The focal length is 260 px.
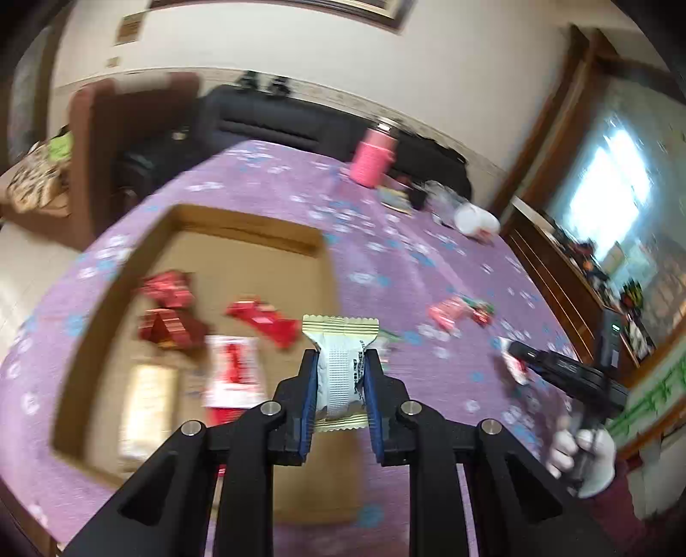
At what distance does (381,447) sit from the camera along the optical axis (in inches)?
2.59

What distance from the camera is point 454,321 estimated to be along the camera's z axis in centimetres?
34.6

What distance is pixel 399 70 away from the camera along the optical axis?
1.222m

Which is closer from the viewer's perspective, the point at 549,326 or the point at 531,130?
the point at 549,326

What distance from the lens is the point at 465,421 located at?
0.770ft

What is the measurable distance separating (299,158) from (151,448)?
677 mm

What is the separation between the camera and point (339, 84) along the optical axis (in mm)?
1307

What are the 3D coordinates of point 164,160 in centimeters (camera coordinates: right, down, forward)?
(-84.0, -60.4, 93.4)

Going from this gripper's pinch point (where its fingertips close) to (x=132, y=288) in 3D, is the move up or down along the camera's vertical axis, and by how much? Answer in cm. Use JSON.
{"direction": "up", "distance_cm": 3.4}

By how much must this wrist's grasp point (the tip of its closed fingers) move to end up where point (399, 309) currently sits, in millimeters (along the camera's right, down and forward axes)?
(74, -8, 202)

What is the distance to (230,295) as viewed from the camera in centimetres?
24.9

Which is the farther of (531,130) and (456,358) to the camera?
(531,130)

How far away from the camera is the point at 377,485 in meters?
0.164

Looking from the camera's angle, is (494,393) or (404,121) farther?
(404,121)

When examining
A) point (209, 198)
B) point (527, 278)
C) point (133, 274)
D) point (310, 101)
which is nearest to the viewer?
point (133, 274)

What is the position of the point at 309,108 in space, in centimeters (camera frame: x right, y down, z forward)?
(-18.6, -104.6, 126.7)

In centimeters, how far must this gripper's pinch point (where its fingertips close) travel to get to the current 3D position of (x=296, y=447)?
6.8

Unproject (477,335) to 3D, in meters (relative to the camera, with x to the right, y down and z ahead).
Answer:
(0.202, 0.071, 0.352)

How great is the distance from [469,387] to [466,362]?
40 mm

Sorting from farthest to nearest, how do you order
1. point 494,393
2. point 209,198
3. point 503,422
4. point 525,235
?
point 525,235 → point 209,198 → point 494,393 → point 503,422

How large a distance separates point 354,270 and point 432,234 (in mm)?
295

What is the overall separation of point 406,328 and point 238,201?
309 millimetres

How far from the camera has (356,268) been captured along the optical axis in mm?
359

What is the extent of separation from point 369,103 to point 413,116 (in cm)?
30.6

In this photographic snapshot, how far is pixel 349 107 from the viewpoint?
141.3 cm

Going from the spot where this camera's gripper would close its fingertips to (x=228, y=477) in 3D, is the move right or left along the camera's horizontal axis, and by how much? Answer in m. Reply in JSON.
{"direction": "left", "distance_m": 0.027}

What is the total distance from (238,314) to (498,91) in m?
2.116
